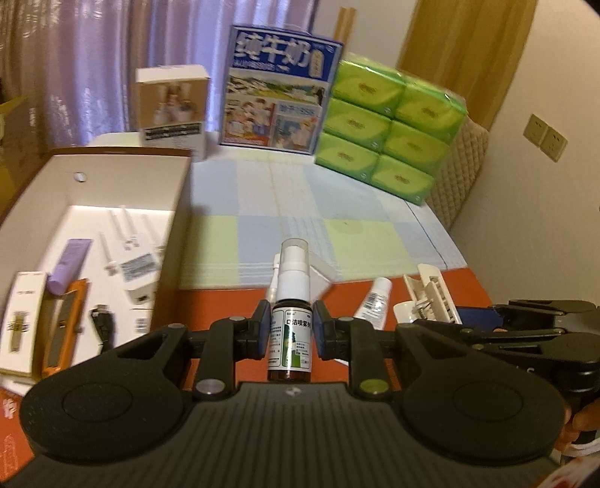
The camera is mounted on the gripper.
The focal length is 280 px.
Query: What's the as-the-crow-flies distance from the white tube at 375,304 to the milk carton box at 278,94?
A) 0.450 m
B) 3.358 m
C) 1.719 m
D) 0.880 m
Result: A
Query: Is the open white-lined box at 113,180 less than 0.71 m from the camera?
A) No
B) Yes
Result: B
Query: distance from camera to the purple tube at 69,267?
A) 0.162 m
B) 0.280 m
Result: B
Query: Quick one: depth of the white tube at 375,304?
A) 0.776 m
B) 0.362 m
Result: B
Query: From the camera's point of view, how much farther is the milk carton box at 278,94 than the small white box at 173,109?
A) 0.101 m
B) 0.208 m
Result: A
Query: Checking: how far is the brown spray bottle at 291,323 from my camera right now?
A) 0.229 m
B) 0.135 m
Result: B
